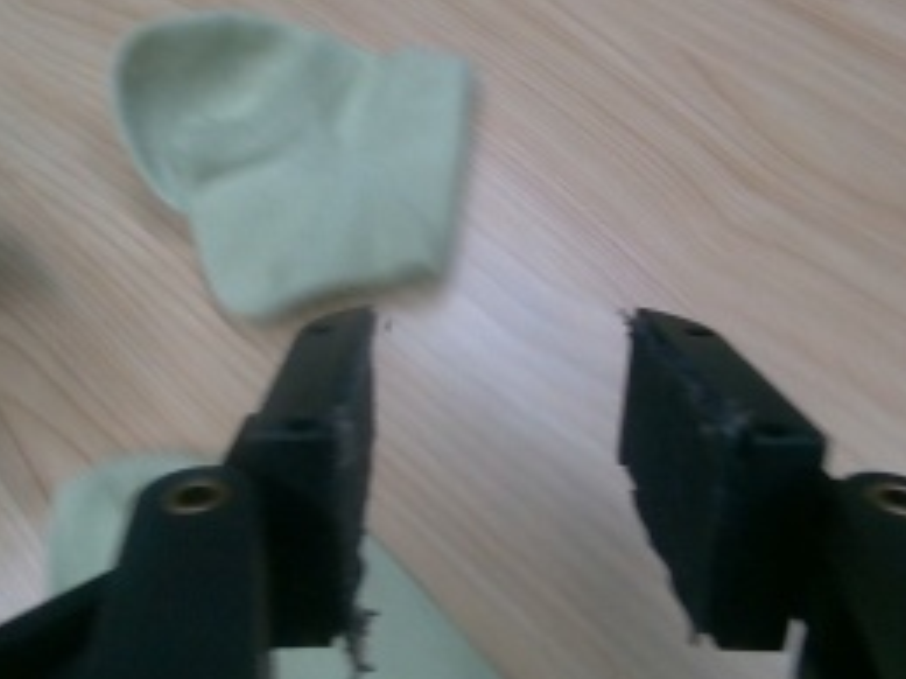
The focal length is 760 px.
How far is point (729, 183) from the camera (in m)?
0.230
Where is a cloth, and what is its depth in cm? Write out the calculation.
Pixel: (295, 134)
Opposite edges: (138, 166), (463, 166)
Size in the image = 463 − 138 = 325 px
Real size ≈ 9.5 cm
Distance = focal length × real size / size in the image = 760 × 9.5 / 325 = 22.2 cm
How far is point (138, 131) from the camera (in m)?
0.220
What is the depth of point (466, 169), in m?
0.233
